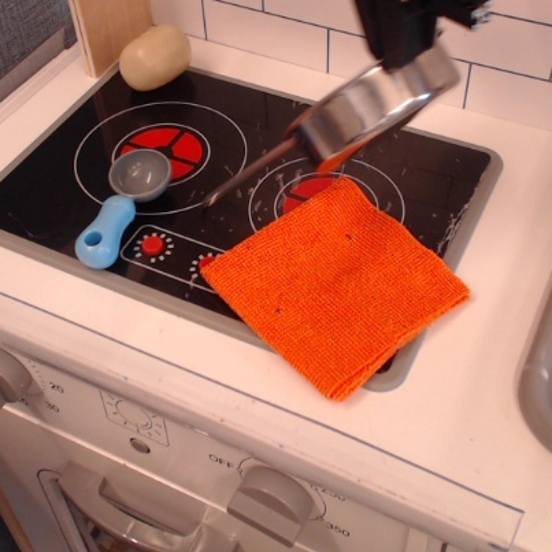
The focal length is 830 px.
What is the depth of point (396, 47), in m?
0.380
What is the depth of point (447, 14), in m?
0.349
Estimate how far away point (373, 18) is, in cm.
38.3
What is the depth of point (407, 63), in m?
0.385
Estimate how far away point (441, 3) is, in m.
0.347
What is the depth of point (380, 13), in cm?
38.4
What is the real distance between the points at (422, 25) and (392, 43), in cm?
1.6
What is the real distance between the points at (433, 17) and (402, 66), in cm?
2.6
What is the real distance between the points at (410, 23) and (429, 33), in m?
0.029
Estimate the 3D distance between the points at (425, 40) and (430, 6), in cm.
3.5
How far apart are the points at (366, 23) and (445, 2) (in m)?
0.053
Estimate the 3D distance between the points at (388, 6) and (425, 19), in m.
0.026
